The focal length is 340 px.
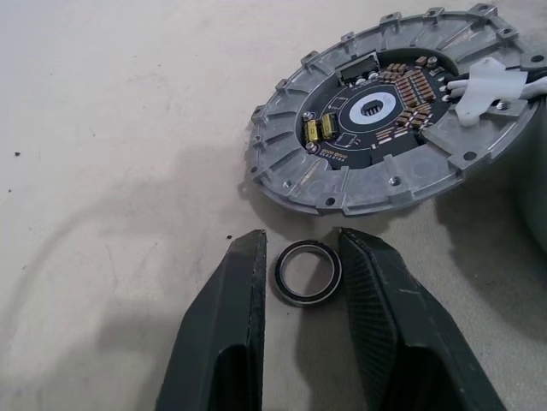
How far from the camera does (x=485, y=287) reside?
0.087 metres

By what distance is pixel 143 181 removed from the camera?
0.141 metres

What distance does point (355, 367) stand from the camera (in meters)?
0.085

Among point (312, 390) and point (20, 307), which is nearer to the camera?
point (312, 390)

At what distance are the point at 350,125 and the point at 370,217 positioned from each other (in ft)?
0.099

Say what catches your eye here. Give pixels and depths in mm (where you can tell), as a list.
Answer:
- small black ring (308, 271)
- lid (385, 108): 106 mm

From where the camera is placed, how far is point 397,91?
0.351 feet

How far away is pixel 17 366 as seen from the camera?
0.111 meters

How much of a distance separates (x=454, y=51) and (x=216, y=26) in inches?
5.38

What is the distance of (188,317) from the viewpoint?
0.221 ft

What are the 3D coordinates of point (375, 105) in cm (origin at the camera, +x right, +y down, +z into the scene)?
(3.3, -3.2, 10.7)

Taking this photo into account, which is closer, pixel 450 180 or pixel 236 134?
pixel 450 180

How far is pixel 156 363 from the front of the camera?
0.099 m

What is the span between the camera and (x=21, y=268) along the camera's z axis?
0.441ft

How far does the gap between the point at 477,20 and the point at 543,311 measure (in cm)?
8.8

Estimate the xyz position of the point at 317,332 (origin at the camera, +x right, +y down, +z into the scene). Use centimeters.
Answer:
(1.2, 3.4, 9.2)

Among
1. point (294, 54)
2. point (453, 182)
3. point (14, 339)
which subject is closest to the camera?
point (453, 182)

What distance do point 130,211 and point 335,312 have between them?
3.52 inches
